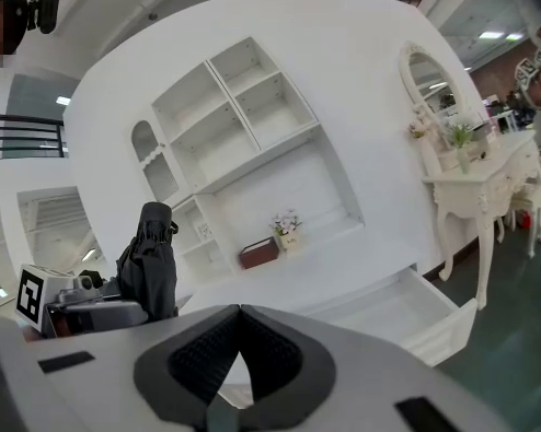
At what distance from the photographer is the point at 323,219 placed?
0.971m

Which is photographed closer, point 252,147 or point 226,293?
point 226,293

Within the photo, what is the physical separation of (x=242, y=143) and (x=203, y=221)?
571mm

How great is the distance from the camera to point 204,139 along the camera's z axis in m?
0.924

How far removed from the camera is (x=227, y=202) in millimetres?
1022

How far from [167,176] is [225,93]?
536 millimetres

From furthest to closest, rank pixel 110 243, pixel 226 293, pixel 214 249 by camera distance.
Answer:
pixel 110 243 > pixel 214 249 > pixel 226 293

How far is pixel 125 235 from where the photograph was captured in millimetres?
1196

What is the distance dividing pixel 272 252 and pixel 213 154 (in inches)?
27.58

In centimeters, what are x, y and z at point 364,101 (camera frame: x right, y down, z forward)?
(57.7, -68.2, 84.4)

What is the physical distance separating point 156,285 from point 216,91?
1204 millimetres

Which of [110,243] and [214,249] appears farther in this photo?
[110,243]

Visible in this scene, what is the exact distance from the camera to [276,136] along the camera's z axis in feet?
3.049

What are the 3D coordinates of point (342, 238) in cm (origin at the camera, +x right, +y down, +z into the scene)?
(33.2, 10.2, 74.5)

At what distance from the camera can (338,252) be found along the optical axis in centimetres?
64.8

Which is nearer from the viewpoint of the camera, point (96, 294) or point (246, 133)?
point (96, 294)

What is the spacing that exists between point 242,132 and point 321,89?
1.794ft

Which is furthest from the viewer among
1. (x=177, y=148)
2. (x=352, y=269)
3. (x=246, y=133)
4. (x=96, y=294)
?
(x=246, y=133)

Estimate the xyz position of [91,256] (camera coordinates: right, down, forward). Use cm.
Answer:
(-532.1, 116.5, 314.8)

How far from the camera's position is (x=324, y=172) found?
0.941 m

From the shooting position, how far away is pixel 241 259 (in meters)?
0.886

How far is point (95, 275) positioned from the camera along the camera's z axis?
86.1cm

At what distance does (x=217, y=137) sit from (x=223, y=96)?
0.278 metres
